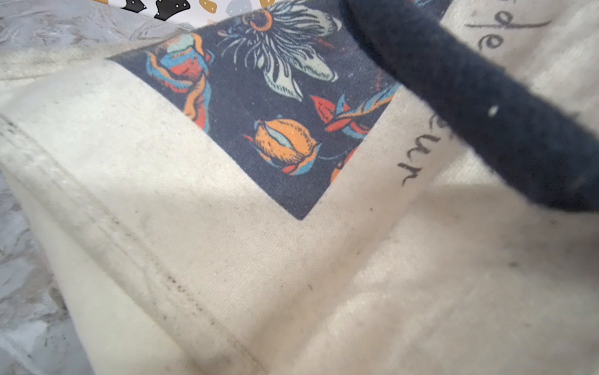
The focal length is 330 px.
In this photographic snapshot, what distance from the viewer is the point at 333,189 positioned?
12.5cm

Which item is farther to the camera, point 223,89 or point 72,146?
point 223,89

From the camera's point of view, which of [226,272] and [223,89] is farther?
[223,89]

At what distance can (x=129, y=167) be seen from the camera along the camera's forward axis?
10.8cm

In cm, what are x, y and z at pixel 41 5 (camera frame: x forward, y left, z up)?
(38.8, 29.2, 18.9)

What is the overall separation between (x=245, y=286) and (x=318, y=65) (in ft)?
0.327

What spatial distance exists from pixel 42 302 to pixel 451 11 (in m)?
0.258

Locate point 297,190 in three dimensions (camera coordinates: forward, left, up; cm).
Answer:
(12.3, 0.1, -0.2)

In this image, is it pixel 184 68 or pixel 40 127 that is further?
pixel 184 68

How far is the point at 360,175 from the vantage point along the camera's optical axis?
0.422 feet

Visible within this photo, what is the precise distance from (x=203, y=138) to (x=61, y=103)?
0.047 m

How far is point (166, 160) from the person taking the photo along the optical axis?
11.3 cm

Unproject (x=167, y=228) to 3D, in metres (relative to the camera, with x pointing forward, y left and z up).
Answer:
(0.102, 0.042, -0.013)

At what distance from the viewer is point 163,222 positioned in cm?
10.3

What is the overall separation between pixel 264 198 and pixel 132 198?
4.3 cm

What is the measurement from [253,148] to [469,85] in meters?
0.076

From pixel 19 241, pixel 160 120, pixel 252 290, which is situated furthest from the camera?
pixel 19 241

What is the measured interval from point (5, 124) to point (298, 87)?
105 millimetres

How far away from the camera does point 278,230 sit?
0.113 m

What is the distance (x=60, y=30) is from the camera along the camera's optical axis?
372mm

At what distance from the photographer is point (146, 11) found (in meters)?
0.498

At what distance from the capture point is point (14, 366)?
0.163 m

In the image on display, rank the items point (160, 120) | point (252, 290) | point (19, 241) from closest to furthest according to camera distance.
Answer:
point (252, 290)
point (160, 120)
point (19, 241)
